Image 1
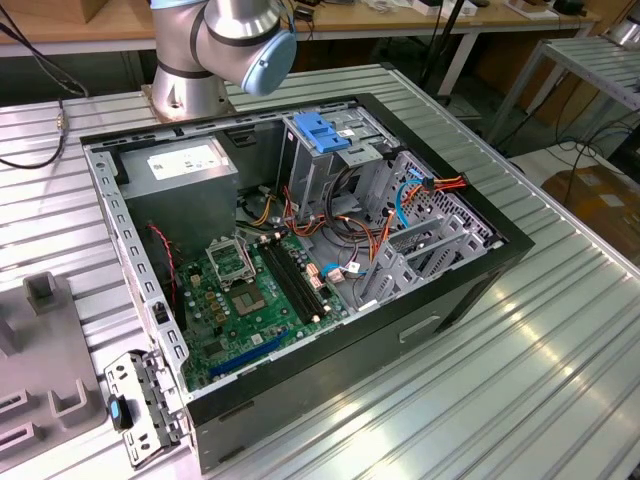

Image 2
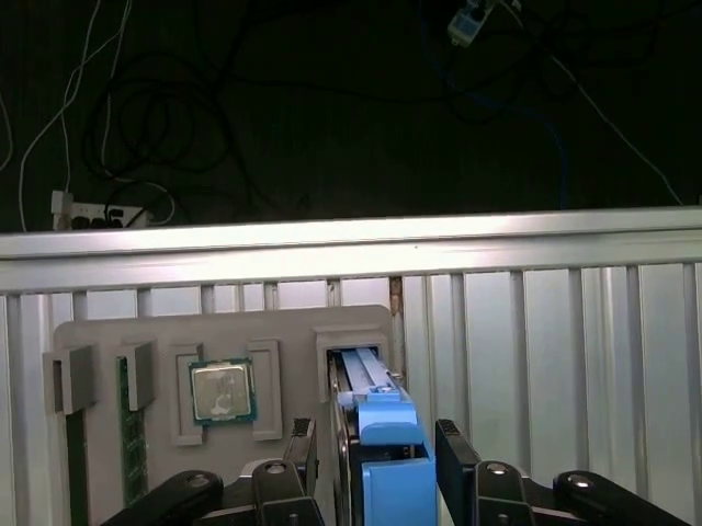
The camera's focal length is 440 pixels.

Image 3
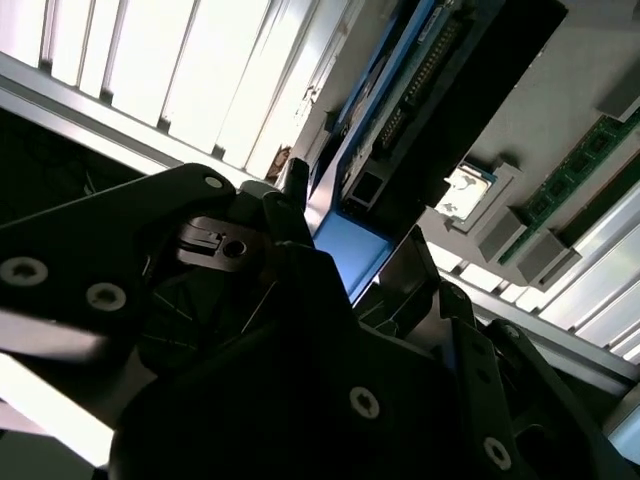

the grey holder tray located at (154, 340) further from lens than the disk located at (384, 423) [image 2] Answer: Yes.
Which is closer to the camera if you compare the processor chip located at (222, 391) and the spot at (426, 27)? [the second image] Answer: Of the processor chip located at (222, 391) and the spot at (426, 27), the shallower in depth is the processor chip located at (222, 391).
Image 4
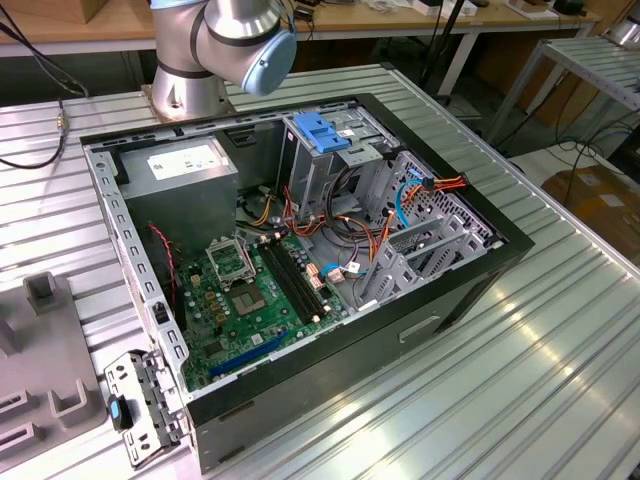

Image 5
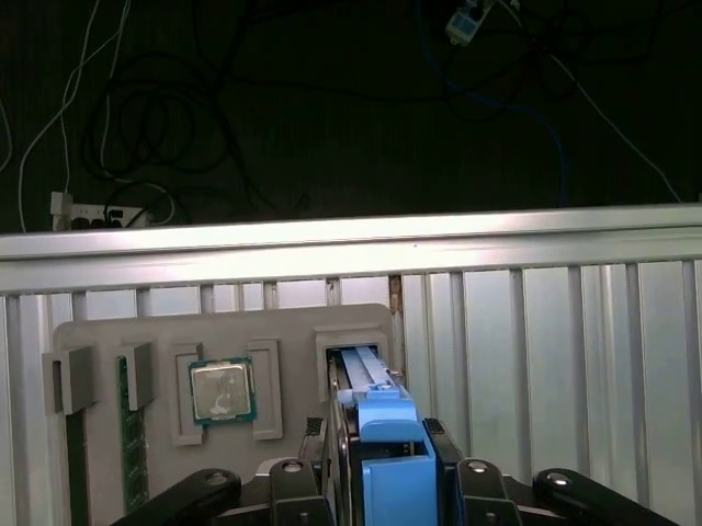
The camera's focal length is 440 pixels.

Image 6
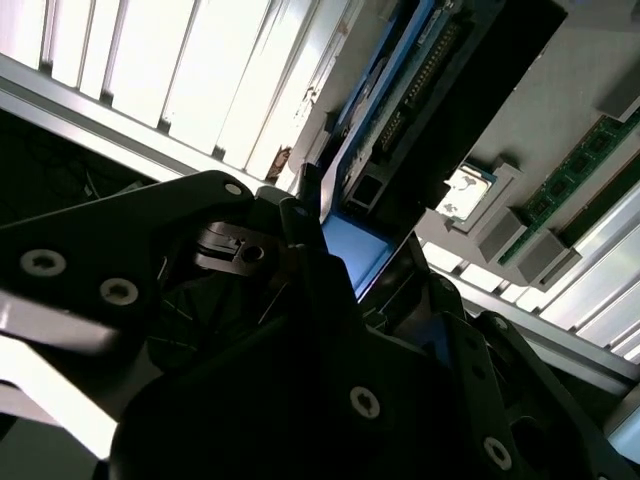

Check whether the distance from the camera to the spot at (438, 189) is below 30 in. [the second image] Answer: No.
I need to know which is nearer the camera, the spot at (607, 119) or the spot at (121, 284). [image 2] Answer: Checking the spot at (607, 119) against the spot at (121, 284), the one with less depth is the spot at (121, 284).
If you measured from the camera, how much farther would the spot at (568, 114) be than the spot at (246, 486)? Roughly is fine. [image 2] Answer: The depth of the spot at (568, 114) exceeds that of the spot at (246, 486) by 40 in.
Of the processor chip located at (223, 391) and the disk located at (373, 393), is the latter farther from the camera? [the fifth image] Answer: No.
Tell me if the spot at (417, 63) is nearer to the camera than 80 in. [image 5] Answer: Yes.
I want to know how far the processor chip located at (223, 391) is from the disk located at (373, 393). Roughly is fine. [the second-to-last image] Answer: The vector from the processor chip located at (223, 391) to the disk located at (373, 393) has a length of 6 in.
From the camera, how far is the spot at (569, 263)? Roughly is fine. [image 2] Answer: From where the picture was taken, the spot at (569, 263) is about 11 in away.
